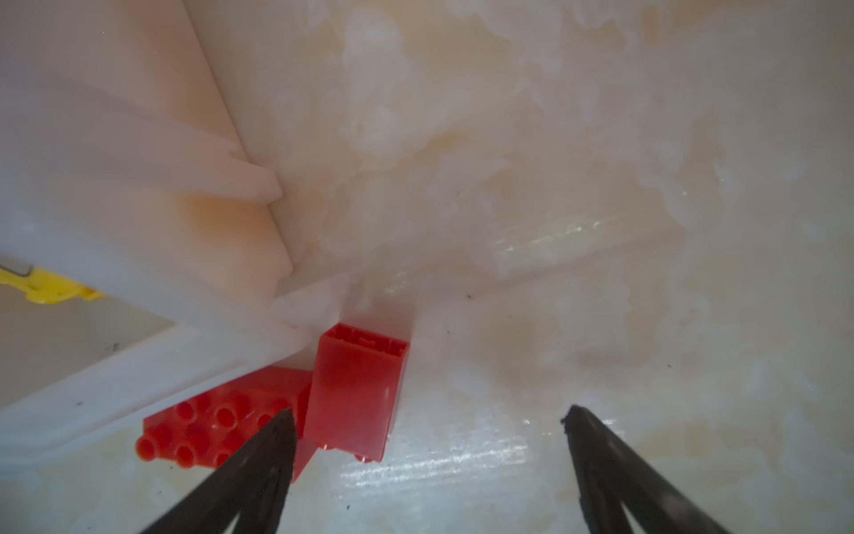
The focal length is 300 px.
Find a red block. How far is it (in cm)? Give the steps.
Pixel: (360, 362)
Opposite edges: (313, 383), (395, 402)
Span in the image = sqrt((395 - 313)**2 + (402 - 383)**2) = 84 px
Physical span ~ 3.1 cm
Distance from the camera = focal length * physical span / span in the image = 300 * 3.1 / 84 = 11.1 cm
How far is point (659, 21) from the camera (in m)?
0.101
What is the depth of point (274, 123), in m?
0.118
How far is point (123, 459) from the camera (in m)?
0.141
